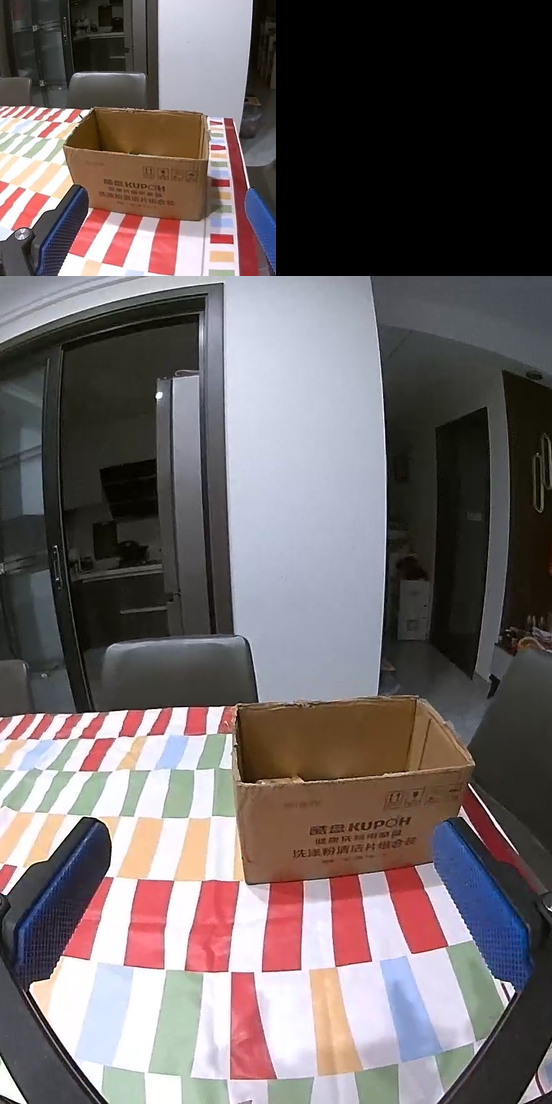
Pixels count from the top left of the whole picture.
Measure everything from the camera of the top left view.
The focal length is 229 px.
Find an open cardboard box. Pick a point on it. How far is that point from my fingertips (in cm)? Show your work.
Where the fingertips would meet: pixel (168, 185), depth ≈ 12.9 cm
Open cardboard box: pixel (141, 164), depth ≈ 32.8 cm
Forward = object depth - fingertip depth = 32.8 - 12.9 = 19.9 cm
Right of the fingertips ≈ -3.7 cm
Down from the fingertips ≈ 2.4 cm
Total distance = sqrt(forward^2 + right^2 + down^2) = sqrt(19.9^2 + (-3.7)^2 + 2.4^2) = 20.4 cm
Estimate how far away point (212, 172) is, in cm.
51.3
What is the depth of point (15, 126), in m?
0.71
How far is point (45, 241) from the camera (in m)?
0.07
